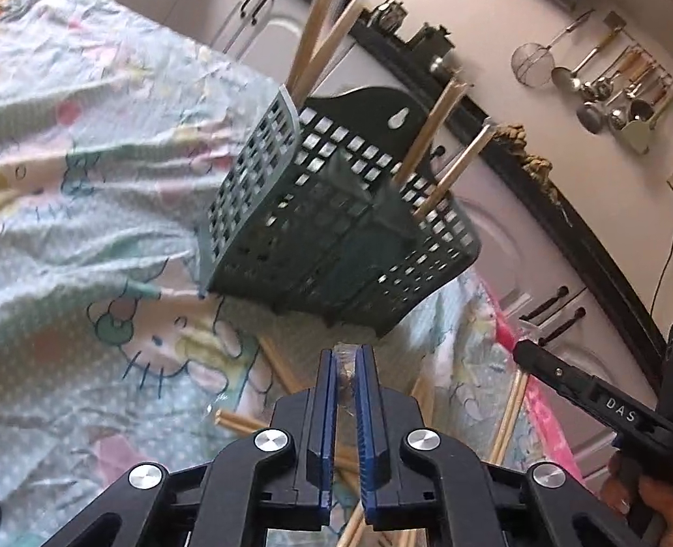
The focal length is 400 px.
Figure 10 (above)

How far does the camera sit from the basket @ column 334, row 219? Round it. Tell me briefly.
23 centimeters or so.

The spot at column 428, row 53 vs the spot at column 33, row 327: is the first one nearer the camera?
No

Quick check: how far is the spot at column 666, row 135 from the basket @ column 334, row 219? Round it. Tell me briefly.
About 134 centimeters.

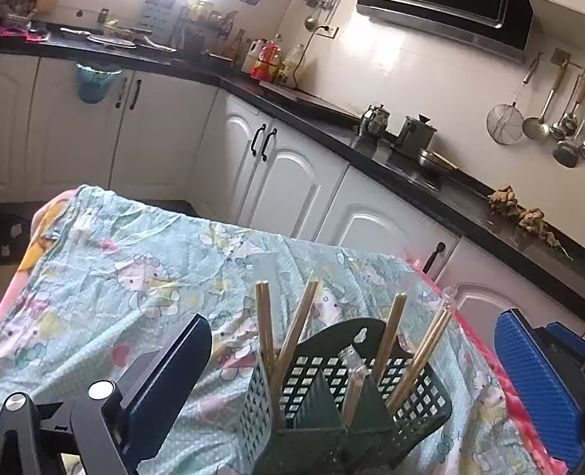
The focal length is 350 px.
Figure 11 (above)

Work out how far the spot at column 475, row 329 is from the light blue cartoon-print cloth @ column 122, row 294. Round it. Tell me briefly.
Looks like 75 centimeters.

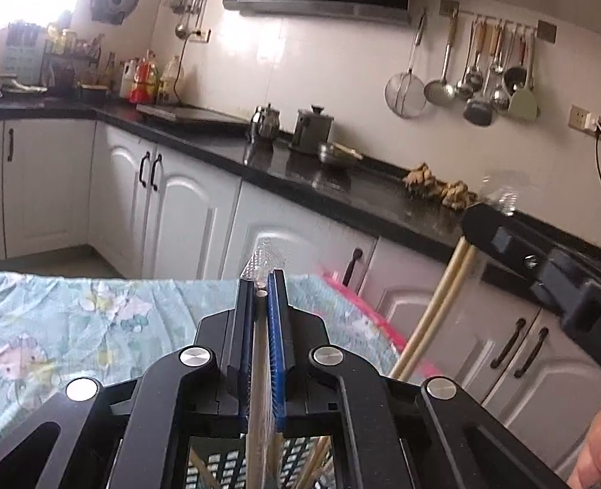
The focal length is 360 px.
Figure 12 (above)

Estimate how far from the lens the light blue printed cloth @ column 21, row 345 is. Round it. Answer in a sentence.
The depth is 36 centimeters.

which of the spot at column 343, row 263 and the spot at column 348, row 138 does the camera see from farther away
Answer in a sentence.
The farther one is the spot at column 348, row 138.

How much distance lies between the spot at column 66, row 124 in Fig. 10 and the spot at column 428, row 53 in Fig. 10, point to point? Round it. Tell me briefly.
Close to 125 centimeters.

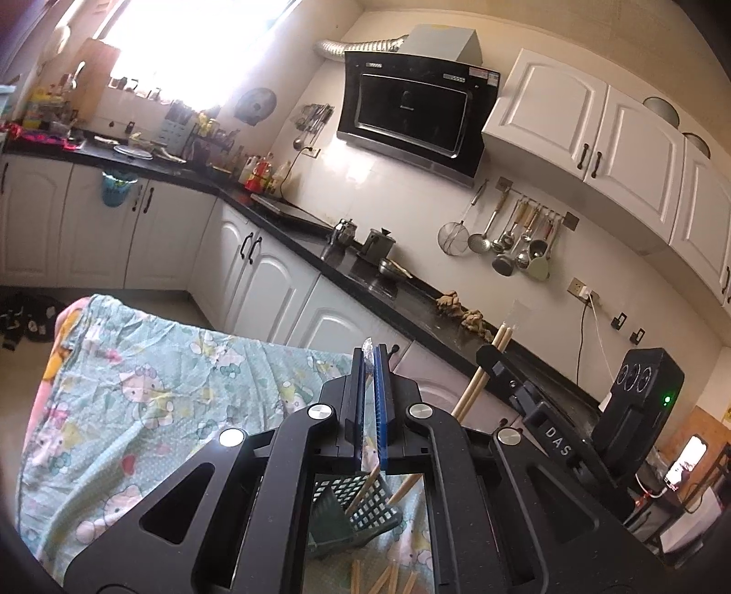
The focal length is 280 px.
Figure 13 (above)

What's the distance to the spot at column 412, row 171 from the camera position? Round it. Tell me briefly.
Somewhere near 138 centimeters.

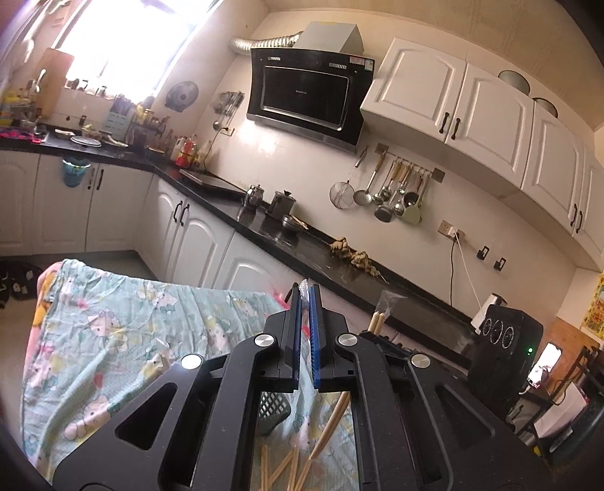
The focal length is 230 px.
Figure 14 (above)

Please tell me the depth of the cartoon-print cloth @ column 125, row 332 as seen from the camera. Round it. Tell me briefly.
Roughly 36 centimeters.

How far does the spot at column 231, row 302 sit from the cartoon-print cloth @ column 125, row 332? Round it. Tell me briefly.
About 36 centimeters apart.

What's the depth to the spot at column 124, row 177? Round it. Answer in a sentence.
The camera is 107 centimeters from the spot at column 124, row 177.

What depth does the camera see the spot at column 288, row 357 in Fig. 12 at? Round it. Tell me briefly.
9 centimeters.

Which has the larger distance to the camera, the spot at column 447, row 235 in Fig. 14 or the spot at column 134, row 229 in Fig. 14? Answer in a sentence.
I think the spot at column 134, row 229 in Fig. 14.

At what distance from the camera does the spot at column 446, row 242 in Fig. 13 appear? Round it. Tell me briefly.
Roughly 127 centimeters.

